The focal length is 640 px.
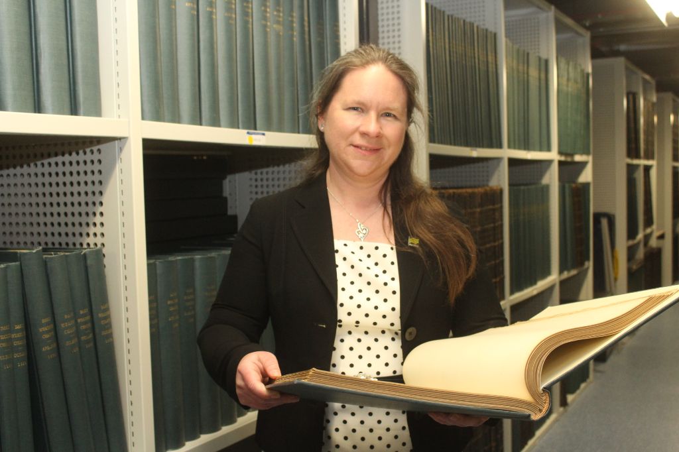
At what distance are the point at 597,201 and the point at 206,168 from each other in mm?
3620

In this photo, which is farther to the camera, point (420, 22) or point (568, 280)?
point (568, 280)

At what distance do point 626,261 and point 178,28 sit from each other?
168 inches

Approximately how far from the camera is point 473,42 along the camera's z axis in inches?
90.3

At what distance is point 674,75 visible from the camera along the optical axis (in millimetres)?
6027

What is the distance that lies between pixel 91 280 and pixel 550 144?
2.54 meters

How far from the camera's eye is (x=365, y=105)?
126 centimetres

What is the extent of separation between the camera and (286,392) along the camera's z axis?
33.9 inches

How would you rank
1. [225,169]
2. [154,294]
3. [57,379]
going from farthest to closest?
[225,169] > [154,294] > [57,379]

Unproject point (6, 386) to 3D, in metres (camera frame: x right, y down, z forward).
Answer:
(-0.50, 0.24, 0.95)

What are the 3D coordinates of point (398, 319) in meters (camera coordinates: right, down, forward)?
(0.12, 0.18, 1.24)

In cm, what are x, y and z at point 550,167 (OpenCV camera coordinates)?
(103, -29, 311)

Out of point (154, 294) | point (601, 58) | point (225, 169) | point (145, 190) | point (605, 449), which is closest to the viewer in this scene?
point (154, 294)

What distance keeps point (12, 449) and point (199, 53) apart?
79cm

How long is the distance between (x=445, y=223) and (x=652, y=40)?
3965 millimetres

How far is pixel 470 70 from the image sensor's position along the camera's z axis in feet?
7.42

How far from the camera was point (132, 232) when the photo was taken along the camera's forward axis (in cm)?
110

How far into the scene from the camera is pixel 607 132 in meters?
4.53

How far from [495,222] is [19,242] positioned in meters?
1.68

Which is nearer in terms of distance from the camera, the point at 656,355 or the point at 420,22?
the point at 420,22

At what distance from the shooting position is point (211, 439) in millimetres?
1347

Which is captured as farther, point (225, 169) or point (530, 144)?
point (530, 144)

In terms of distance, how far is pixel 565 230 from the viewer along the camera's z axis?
130 inches
